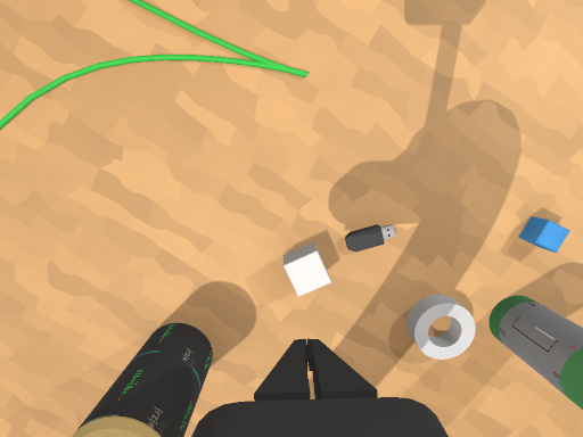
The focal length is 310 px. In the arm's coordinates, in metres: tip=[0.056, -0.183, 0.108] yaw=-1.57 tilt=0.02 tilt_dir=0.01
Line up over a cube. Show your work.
Cube: at (305, 269)
Where the gripper would land: (299, 284)
Gap right in the picture ~ 0.005 m
Gap up in the picture ~ 0.014 m
Picture right, in the arm's axes = (cos(yaw), sin(yaw)) = (cos(-1.57), sin(-1.57)) = (0.001, -1.000)
Picture up, in the arm's axes = (-sin(yaw), cos(yaw)) = (1.000, 0.001)
Move = gap right * picture right + gap up * picture up = 0.005 * (0.001, -1.000) + 0.014 * (1.000, 0.001) = (0.014, -0.005) m
Target = tip + move = (0.056, -0.183) + (0.014, -0.005) = (0.070, -0.188) m
Distance to move = sqrt(0.014**2 + (-0.005)**2) = 0.015 m
Lined up already (within 0.02 m)? 0.015 < 0.02, so yes
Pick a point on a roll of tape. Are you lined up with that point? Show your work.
Roll of tape: at (450, 337)
Where the gripper would land: (299, 284)
Gap right in the picture ~ 0.148 m
Gap up in the picture ~ -0.067 m
Picture right, in the arm's axes = (cos(yaw), sin(yaw)) = (cos(-1.57), sin(-1.57)) = (0.001, -1.000)
Picture up, in the arm's axes = (-sin(yaw), cos(yaw)) = (1.000, 0.001)
Move = gap right * picture right + gap up * picture up = 0.148 * (0.001, -1.000) + (-0.067) * (1.000, 0.001) = (-0.067, -0.148) m
Target = tip + move = (0.056, -0.183) + (-0.067, -0.148) = (-0.011, -0.331) m
Distance to move = sqrt((-0.067)**2 + (-0.148)**2) = 0.162 m
Lined up (within 0.02 m)? 0.162 >= 0.02, so no
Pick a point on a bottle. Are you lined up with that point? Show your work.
Bottle: at (542, 341)
Where the gripper would land: (299, 284)
Gap right in the picture ~ 0.195 m
Gap up in the picture ~ -0.042 m
Picture right, in the arm's axes = (cos(yaw), sin(yaw)) = (cos(-1.57), sin(-1.57)) = (0.001, -1.000)
Picture up, in the arm's axes = (-sin(yaw), cos(yaw)) = (1.000, 0.001)
Move = gap right * picture right + gap up * picture up = 0.195 * (0.001, -1.000) + (-0.042) * (1.000, 0.001) = (-0.042, -0.195) m
Target = tip + move = (0.056, -0.183) + (-0.042, -0.195) = (0.014, -0.378) m
Distance to move = sqrt((-0.042)**2 + (-0.195)**2) = 0.199 m
Lined up (within 0.02 m)? 0.199 >= 0.02, so no
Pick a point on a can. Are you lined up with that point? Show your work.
Can: at (155, 387)
Where the gripper would land: (299, 284)
Gap right in the picture ~ -0.106 m
Gap up in the picture ~ -0.051 m
Picture right, in the arm's axes = (cos(yaw), sin(yaw)) = (cos(-1.57), sin(-1.57)) = (0.001, -1.000)
Picture up, in the arm's axes = (-sin(yaw), cos(yaw)) = (1.000, 0.001)
Move = gap right * picture right + gap up * picture up = -0.106 * (0.001, -1.000) + (-0.051) * (1.000, 0.001) = (-0.051, 0.106) m
Target = tip + move = (0.056, -0.183) + (-0.051, 0.106) = (0.005, -0.077) m
Distance to move = sqrt((-0.051)**2 + 0.106**2) = 0.118 m
Lined up (within 0.02 m)? 0.118 >= 0.02, so no
